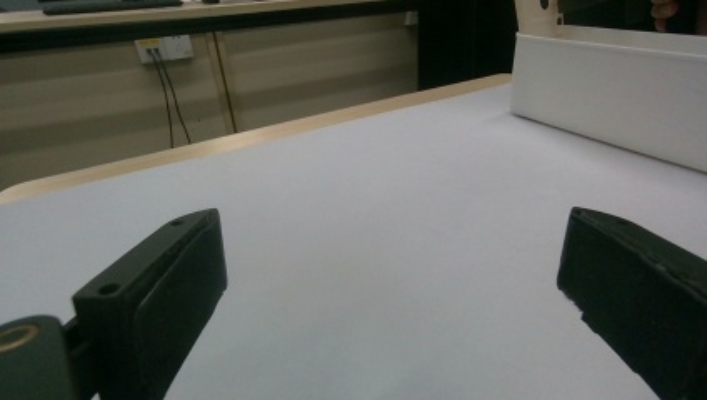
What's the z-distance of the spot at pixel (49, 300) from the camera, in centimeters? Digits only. 22.3
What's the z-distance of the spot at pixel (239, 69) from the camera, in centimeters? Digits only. 140.4
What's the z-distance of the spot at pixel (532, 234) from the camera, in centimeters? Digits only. 26.1
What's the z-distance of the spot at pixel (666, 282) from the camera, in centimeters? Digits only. 6.5
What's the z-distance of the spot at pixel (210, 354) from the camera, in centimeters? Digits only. 18.9
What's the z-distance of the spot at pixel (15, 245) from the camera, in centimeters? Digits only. 26.7
